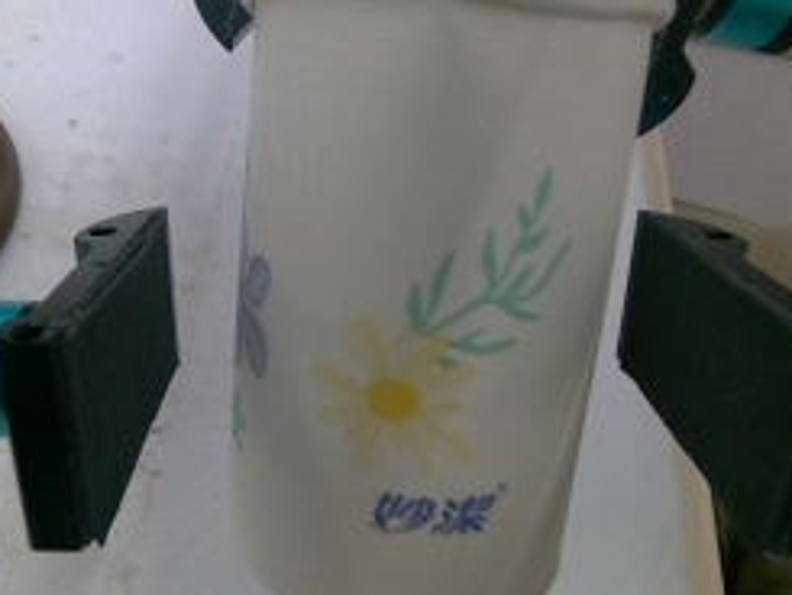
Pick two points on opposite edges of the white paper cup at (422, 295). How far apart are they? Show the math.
True size ≈ 4.3 cm
Edges: (239, 291), (601, 300)
Size in the image = √((601 - 239)² + (300 - 291)²) = 362 px
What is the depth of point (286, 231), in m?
0.080
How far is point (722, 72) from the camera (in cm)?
111.3
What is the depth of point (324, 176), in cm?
7.5
